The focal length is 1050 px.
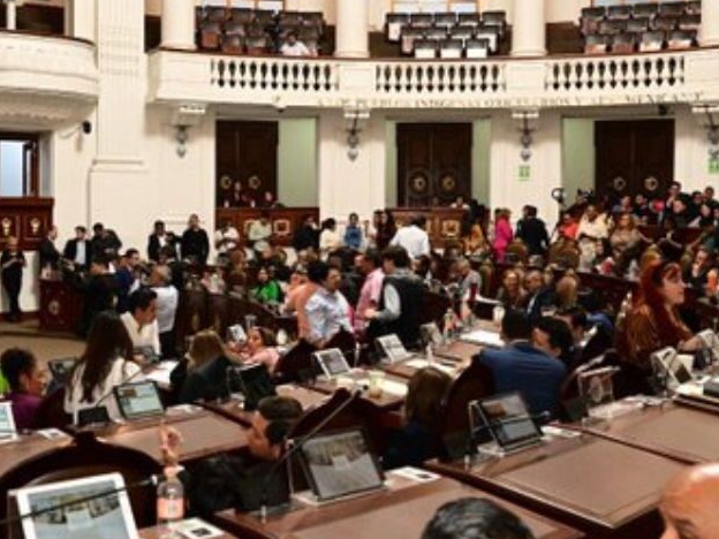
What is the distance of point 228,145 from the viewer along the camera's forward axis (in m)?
19.4

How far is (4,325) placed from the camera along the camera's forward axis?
49.2 ft

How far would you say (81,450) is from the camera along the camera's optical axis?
321 cm

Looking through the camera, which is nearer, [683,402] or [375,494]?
[375,494]

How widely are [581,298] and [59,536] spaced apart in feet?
23.8

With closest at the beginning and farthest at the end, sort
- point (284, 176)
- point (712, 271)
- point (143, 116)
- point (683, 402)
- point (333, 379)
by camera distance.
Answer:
1. point (683, 402)
2. point (333, 379)
3. point (712, 271)
4. point (143, 116)
5. point (284, 176)

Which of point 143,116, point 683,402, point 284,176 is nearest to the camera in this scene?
point 683,402

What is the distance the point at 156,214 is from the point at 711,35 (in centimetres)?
964

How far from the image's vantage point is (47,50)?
15.3m

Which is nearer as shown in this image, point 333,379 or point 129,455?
point 129,455

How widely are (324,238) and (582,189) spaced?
5067 mm

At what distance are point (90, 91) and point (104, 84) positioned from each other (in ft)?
2.62

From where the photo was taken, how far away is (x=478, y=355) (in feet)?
19.0

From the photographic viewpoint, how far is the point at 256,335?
765 centimetres

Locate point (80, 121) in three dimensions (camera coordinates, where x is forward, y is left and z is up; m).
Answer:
(16.51, 4.42, 2.34)

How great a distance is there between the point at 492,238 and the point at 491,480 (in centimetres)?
1287

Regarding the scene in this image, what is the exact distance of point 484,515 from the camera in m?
1.82

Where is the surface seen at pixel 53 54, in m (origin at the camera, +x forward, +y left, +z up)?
(15.39, 4.51, 3.17)

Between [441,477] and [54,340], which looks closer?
[441,477]

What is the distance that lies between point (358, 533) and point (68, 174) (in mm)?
14374

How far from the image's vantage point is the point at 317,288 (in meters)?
8.74

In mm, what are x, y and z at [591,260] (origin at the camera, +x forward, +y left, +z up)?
(13293, -2891, 103)

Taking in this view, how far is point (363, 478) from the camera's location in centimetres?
339
